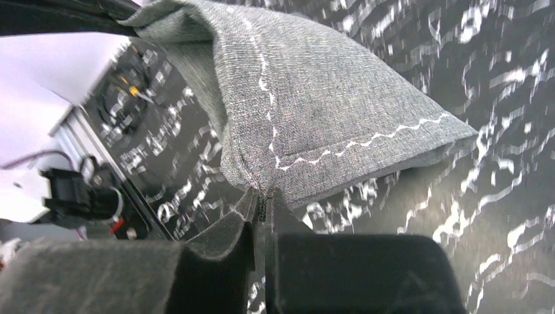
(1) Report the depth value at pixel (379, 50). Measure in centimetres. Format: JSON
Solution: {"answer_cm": 40.2}
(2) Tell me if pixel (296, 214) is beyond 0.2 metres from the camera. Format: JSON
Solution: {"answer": true}
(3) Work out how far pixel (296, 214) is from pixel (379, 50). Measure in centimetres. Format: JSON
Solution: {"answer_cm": 26.2}
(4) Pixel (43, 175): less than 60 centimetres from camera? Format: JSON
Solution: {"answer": true}
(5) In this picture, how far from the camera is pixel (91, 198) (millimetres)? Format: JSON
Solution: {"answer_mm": 467}
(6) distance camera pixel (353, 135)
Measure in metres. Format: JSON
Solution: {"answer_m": 0.177}
